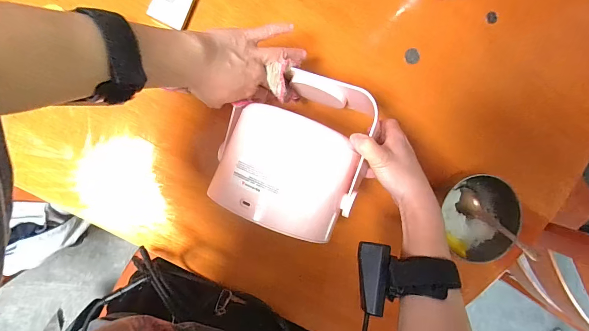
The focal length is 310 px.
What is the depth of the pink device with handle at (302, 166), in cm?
34.8
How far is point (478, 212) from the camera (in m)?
0.46
